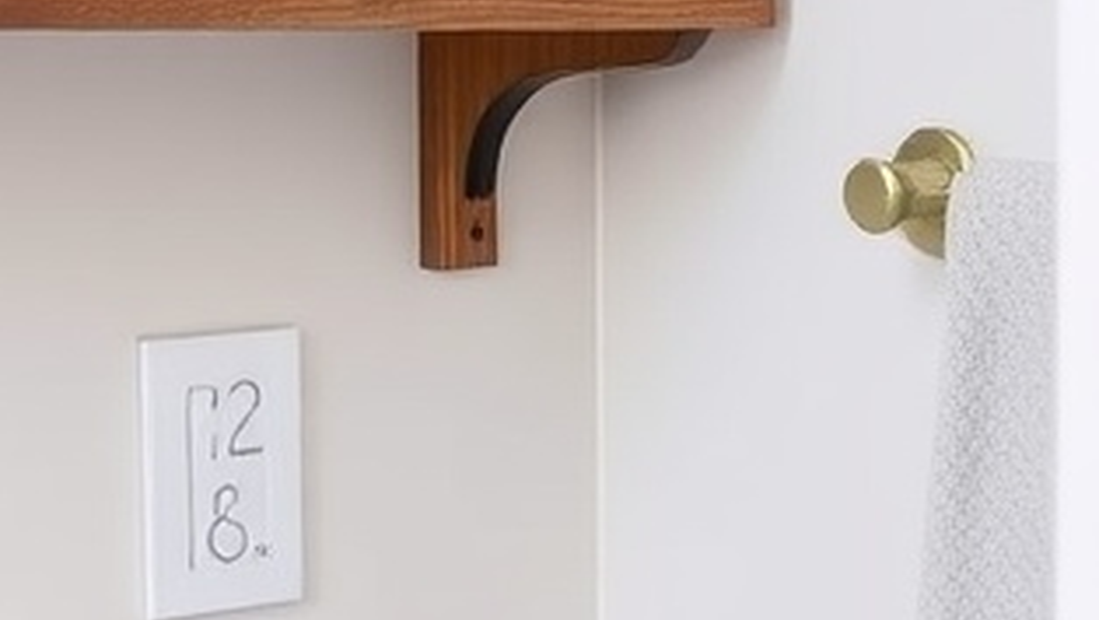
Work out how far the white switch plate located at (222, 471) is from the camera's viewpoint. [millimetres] 1714 millimetres
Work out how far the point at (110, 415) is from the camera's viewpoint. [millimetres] 1693 millimetres
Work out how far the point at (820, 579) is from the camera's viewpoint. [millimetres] 1698 millimetres
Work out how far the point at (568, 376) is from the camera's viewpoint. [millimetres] 1823 millimetres
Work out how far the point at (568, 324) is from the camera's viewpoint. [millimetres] 1821 millimetres
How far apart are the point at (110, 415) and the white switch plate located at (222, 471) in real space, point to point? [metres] 0.058 metres
